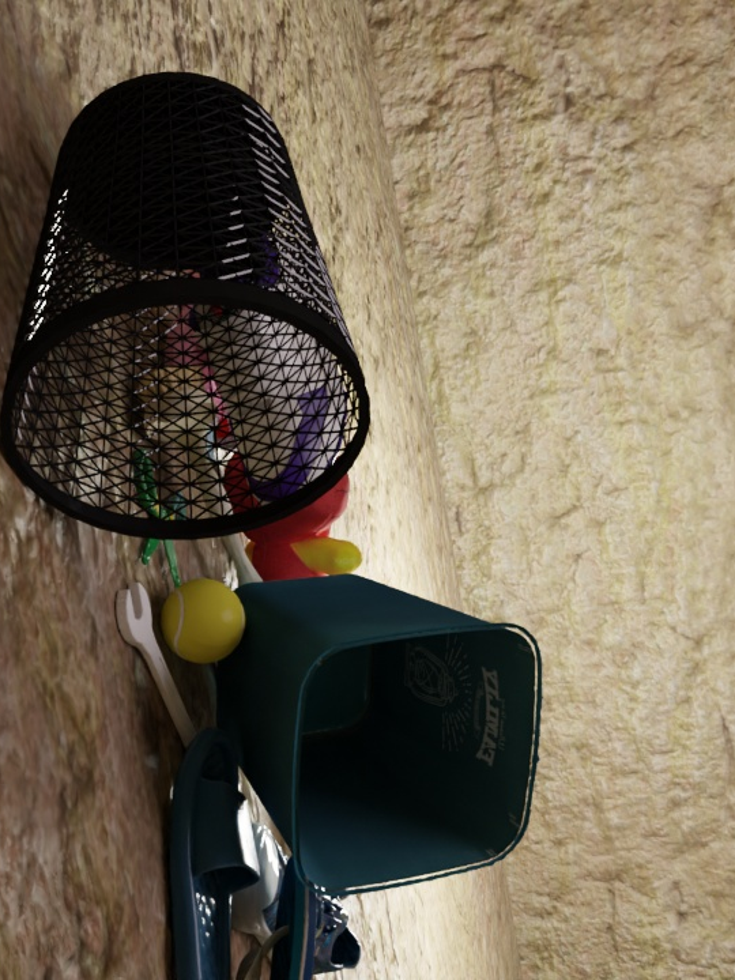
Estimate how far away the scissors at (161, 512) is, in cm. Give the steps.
Edges: (136, 449), (177, 587)
Physical span across the line of sight ≈ 11.4 cm
Span in the image = √((177 − 136)² + (587 − 449)²) = 144 px
Focal length ≈ 1250 px
Depth = focal length × physical span / span in the image = 1250 × 11.4 / 144 = 99.0 cm
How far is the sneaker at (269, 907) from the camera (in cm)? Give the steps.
Edges: (252, 821), (316, 973)
Physical span across the line of sight ≈ 14.2 cm
Span in the image = √((316 − 252)² + (973 − 821)²) = 165 px
Depth = focal length × physical span / span in the image = 1250 × 14.2 / 165 = 107.6 cm
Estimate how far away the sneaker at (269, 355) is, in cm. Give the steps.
Edges: (251, 241), (343, 444)
Physical span across the line of sight ≈ 17.5 cm
Span in the image = √((343 − 251)² + (444 − 241)²) = 223 px
Depth = focal length × physical span / span in the image = 1250 × 17.5 / 223 = 98.1 cm
